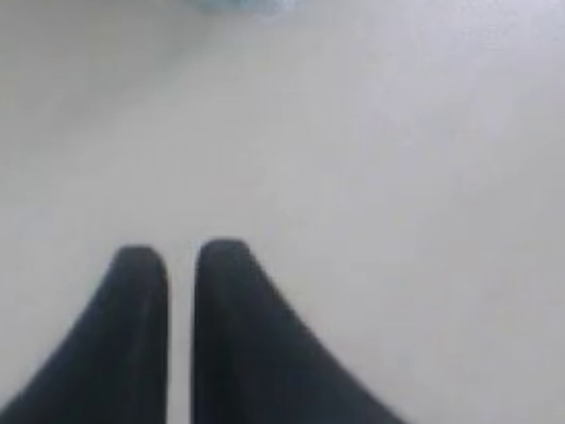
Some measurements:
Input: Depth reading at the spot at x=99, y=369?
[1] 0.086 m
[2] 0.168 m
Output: 1
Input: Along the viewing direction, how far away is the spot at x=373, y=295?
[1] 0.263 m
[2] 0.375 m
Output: 1
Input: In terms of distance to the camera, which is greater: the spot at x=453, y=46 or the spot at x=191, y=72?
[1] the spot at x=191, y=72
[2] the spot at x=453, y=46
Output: 2
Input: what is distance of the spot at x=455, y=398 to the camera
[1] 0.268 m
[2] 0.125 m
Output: 1
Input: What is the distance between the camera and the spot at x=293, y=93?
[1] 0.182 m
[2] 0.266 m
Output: 2
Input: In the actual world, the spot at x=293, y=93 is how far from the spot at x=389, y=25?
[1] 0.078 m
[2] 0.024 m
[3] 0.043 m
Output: 3
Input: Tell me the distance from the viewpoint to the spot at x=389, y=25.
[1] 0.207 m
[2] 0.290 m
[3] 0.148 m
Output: 2
